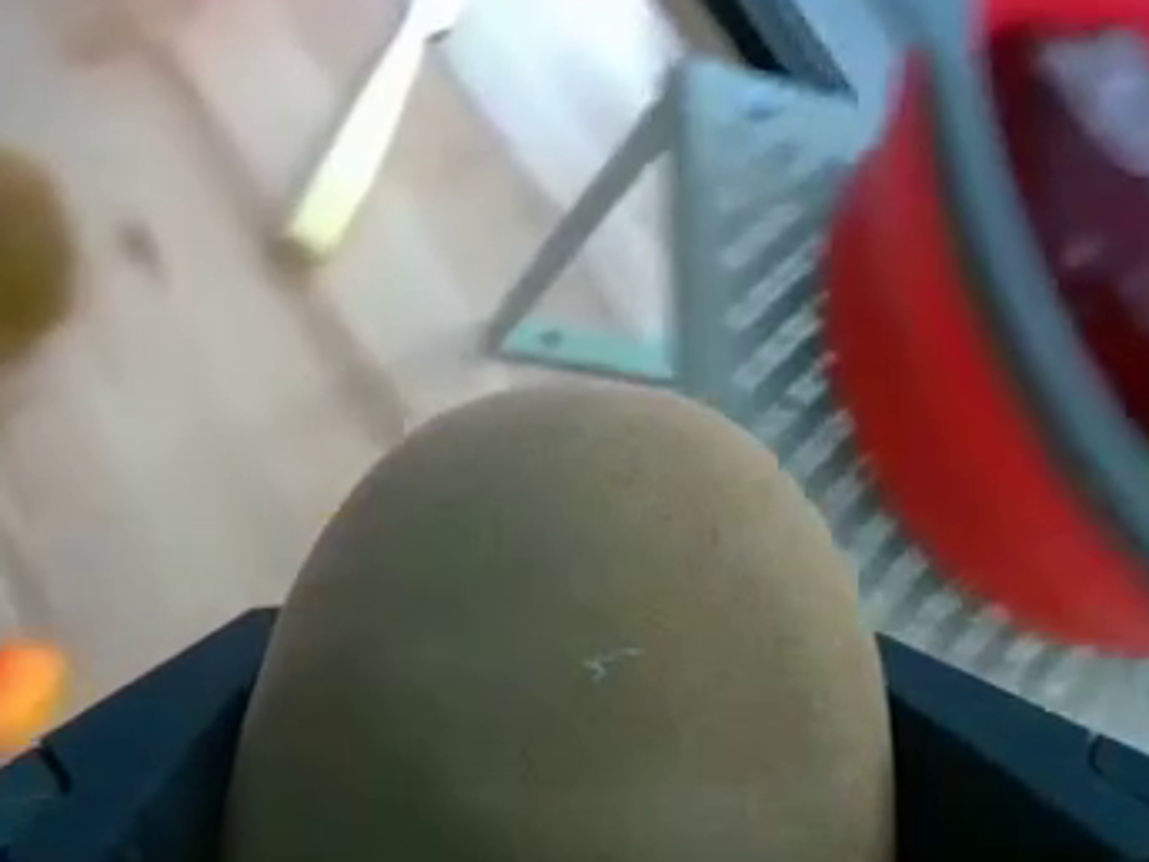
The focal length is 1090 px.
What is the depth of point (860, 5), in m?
0.51
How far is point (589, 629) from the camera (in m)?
0.07
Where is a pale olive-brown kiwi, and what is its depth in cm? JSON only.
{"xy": [566, 790], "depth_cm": 7.0}
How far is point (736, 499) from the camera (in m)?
0.08
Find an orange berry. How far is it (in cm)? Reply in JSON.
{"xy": [1, 689], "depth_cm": 27.5}
